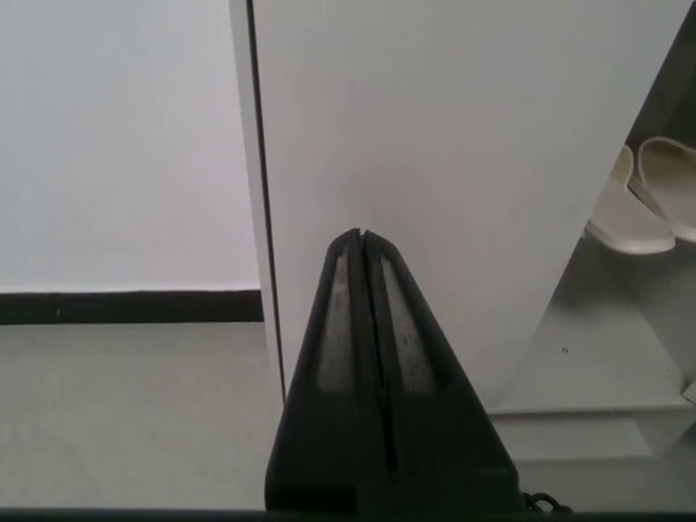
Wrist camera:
[request] Between the surface at (267, 237) and the floor near (50, 421), which is further from where the shot was taken?
[reply] the floor near (50, 421)
